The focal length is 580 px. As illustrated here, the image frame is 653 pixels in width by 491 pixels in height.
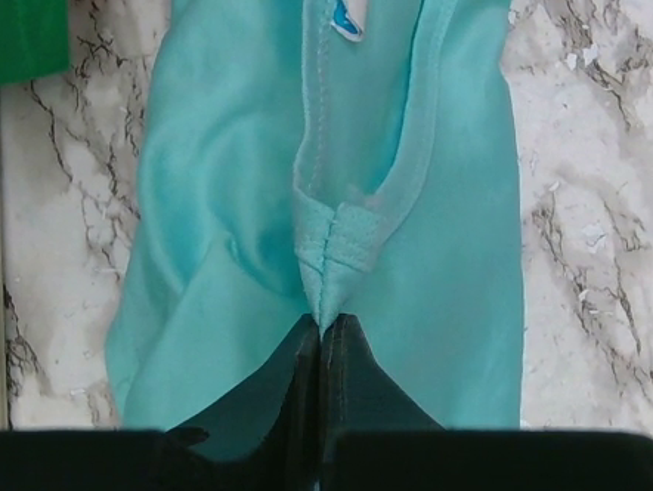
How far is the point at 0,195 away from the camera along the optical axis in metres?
0.281

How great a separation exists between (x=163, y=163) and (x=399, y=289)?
104 mm

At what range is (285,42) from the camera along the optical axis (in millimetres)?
231

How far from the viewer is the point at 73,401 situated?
0.269 metres

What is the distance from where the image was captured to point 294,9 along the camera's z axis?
231 millimetres

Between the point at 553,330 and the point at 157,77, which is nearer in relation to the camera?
the point at 157,77

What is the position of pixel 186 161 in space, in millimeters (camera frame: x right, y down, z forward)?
(-55, -33, 230)

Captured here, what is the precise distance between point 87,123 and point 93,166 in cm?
2.2

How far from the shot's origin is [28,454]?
3.3 centimetres

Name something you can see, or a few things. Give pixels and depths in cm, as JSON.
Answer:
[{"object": "small white tag", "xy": [349, 12], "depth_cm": 22.0}]

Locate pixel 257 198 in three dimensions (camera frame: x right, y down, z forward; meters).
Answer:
(-0.026, -0.018, 0.227)

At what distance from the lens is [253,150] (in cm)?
22.9

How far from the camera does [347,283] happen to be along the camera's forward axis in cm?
14.6

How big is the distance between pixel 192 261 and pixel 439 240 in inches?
3.84

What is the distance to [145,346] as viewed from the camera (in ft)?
0.820

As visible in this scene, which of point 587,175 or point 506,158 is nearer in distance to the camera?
point 506,158

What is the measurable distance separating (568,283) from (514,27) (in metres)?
0.133

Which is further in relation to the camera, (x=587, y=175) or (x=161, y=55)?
(x=587, y=175)
